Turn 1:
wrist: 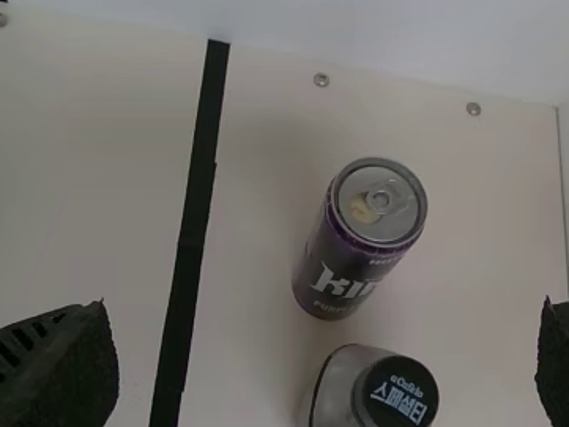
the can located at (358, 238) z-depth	33.2 centimetres
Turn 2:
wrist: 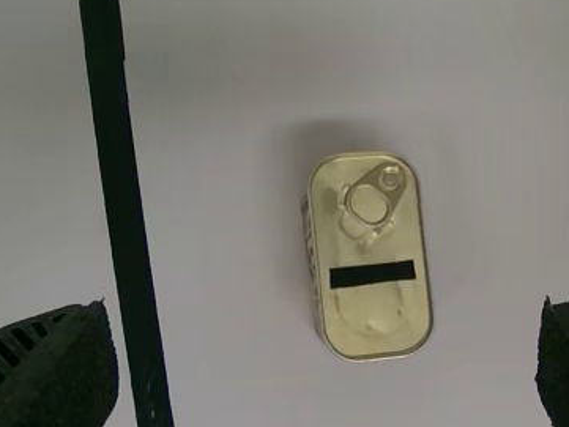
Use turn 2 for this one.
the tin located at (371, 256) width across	5.8 centimetres
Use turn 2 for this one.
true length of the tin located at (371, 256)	10.1 centimetres
